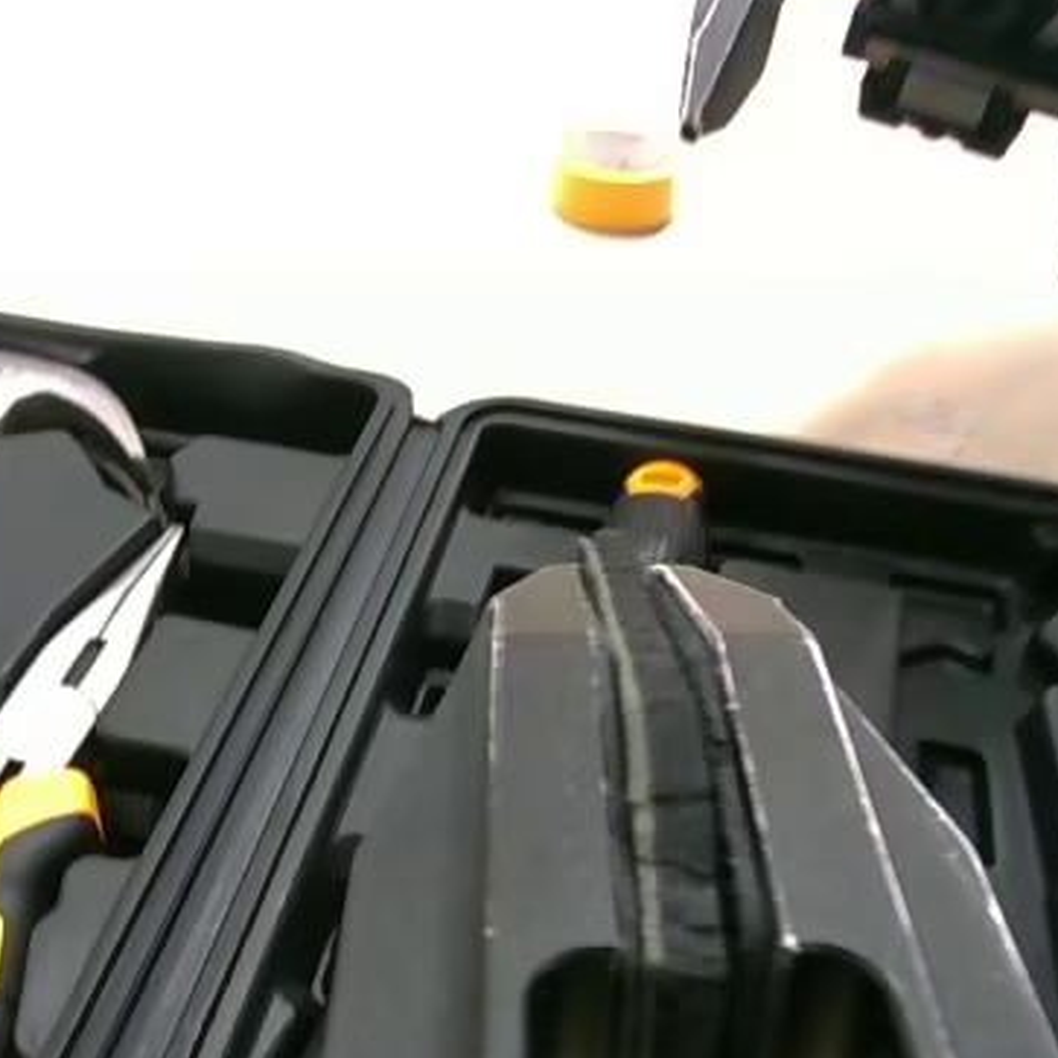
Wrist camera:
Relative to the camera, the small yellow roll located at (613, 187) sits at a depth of 43.2cm.
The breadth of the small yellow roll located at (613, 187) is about 4.7cm.
